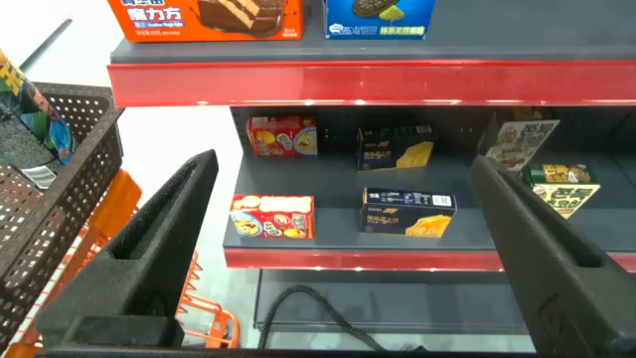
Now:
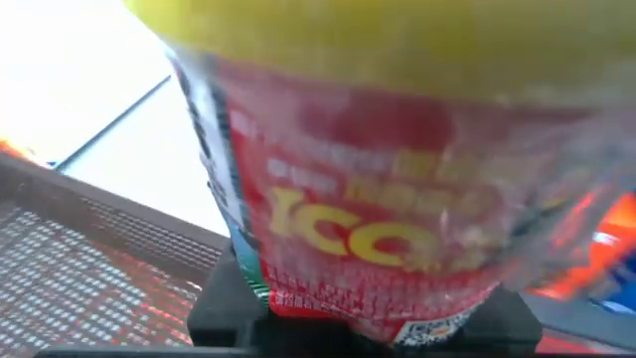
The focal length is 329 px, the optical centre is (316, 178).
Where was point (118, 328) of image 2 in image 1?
out of view
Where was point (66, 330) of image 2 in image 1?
out of view
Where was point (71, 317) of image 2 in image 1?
out of view
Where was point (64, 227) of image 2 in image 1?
out of view
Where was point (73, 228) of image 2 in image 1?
out of view
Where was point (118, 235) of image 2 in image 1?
out of view
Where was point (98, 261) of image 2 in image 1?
out of view
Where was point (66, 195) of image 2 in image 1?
out of view
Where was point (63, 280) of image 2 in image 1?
out of view
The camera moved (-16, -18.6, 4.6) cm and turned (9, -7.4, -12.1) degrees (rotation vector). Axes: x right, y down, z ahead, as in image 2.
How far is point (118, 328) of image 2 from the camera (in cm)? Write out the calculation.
In image 1: out of view, so can't triangulate
Depth by eye ≈ 39.3 cm
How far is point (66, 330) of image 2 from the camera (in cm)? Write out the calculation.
In image 1: out of view, so can't triangulate
Depth by eye ≈ 39.0 cm
